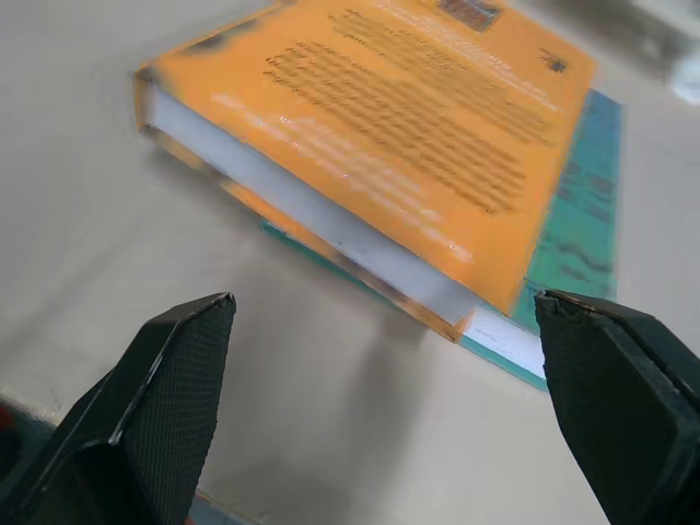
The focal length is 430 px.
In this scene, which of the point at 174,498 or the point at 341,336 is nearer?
the point at 174,498

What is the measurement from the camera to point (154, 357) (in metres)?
0.068

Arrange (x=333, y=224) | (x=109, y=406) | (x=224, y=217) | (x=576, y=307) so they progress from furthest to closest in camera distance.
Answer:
(x=224, y=217), (x=333, y=224), (x=576, y=307), (x=109, y=406)

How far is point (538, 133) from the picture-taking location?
210mm

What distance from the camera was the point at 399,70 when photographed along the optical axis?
0.686 feet

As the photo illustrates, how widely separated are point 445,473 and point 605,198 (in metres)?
0.174

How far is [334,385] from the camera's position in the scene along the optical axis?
0.164 meters

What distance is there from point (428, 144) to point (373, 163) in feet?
0.103

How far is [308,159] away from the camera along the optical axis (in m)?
0.157

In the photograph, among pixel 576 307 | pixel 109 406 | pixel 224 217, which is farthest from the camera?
pixel 224 217

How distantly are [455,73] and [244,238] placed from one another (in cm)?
13.8

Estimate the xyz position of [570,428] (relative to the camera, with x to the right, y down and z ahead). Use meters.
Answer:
(0.044, 0.032, 0.082)

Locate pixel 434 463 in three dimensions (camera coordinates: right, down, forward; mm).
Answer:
(34, 73, 157)

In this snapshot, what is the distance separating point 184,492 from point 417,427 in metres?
0.111

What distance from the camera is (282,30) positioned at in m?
0.203

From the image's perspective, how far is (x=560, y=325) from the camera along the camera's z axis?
88 mm

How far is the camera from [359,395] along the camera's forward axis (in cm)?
16.5

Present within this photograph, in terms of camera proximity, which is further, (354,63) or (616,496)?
(354,63)

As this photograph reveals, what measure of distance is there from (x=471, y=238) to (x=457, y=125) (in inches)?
2.58

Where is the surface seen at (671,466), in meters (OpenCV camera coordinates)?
(0.045, 0.028, 0.058)

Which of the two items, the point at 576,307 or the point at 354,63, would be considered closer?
the point at 576,307

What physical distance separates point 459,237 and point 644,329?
0.291 ft

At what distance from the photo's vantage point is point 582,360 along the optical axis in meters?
0.079
